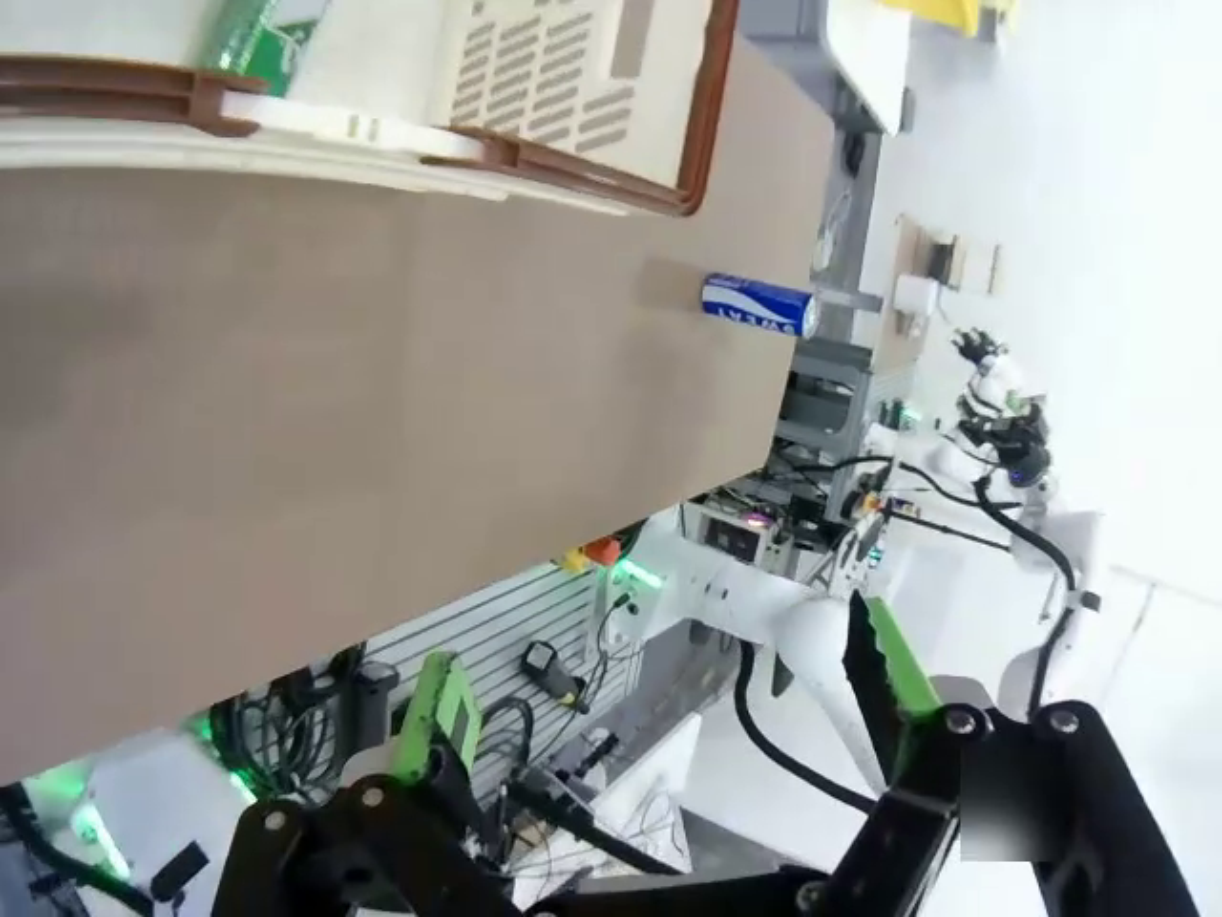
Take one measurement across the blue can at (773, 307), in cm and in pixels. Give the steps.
Real span ~ 13.1 cm
Edges: (704, 293), (816, 316)
Apparent span = sqrt((816 - 704)**2 + (316 - 293)**2) = 114 px
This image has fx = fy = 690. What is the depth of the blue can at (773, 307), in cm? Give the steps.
Depth = focal length * real span / apparent span = 690 * 13.1 / 114 = 79.3 cm
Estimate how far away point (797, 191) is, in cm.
94.0
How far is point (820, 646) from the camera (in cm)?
89.7
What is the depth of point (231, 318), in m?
0.340
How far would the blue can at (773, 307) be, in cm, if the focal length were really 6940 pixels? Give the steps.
Depth = focal length * real span / apparent span = 6940 * 13.1 / 114 = 797.5 cm
